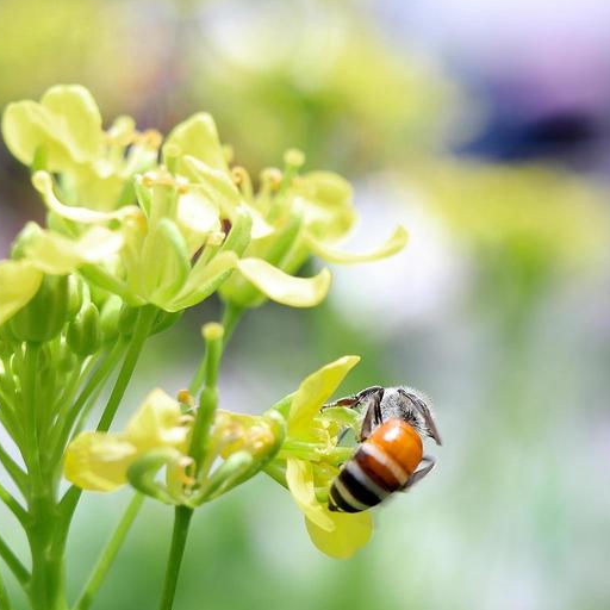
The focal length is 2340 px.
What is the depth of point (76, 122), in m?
0.135
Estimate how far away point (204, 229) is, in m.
0.131
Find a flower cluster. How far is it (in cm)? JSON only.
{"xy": [178, 211], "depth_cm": 13.2}
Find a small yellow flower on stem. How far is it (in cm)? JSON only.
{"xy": [321, 471], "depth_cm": 13.9}
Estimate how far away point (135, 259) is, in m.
0.130
